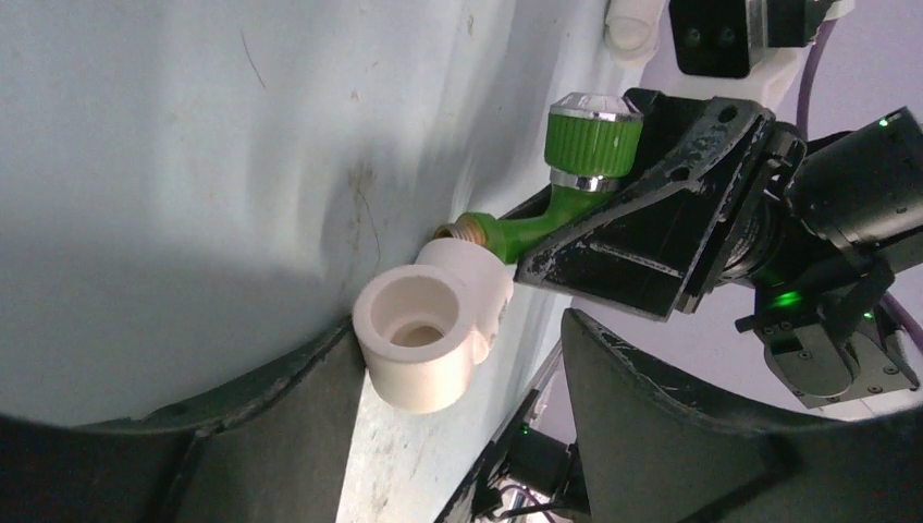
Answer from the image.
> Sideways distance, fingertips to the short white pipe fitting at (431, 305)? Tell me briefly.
I'd say 0.3 in left.
